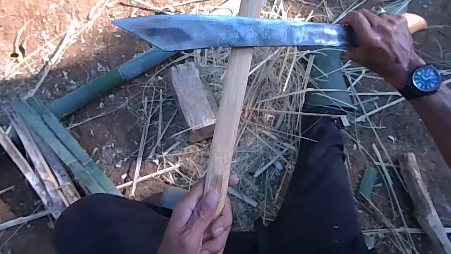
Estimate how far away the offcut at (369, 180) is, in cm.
86.1
